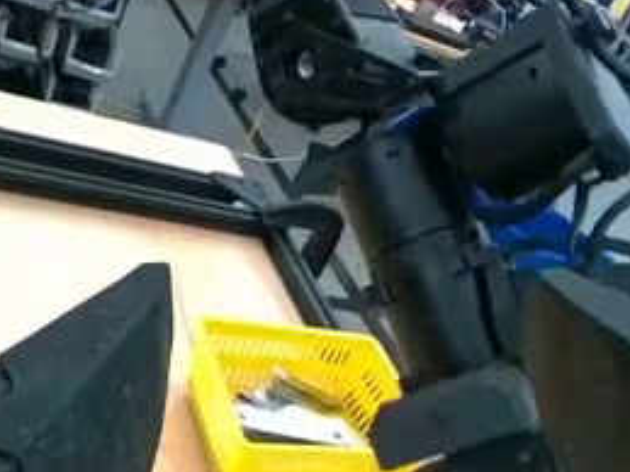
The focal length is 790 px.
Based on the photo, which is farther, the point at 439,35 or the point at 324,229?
the point at 439,35

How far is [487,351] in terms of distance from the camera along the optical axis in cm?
32.9

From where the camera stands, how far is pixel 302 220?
780 millimetres

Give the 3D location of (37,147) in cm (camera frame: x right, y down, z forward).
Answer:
(-24.8, -7.9, 68.1)

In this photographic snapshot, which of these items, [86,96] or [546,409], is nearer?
[546,409]

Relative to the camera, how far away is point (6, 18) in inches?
81.40

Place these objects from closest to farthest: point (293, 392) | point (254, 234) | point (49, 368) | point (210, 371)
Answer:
1. point (49, 368)
2. point (210, 371)
3. point (293, 392)
4. point (254, 234)

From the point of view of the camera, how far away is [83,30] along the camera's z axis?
2.20 meters

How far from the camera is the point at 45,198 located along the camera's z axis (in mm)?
656

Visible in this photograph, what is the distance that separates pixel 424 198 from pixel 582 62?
0.274 feet

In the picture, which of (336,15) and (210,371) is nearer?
(336,15)

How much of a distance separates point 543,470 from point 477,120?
0.449 feet

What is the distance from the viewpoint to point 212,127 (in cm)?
297.6

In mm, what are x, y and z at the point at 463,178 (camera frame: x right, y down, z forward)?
(61, -25, 332)

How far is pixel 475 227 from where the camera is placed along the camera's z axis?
343mm

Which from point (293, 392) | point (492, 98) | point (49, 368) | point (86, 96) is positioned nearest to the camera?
point (49, 368)

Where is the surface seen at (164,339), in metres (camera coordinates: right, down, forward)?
(-0.019, 0.013, 0.099)

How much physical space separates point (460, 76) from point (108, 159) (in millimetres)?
465

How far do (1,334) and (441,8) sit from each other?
8.943 feet

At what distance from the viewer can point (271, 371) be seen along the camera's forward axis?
569mm

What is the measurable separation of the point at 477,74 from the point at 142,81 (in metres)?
2.82

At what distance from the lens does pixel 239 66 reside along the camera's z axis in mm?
3661

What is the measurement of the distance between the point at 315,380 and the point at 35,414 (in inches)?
21.27
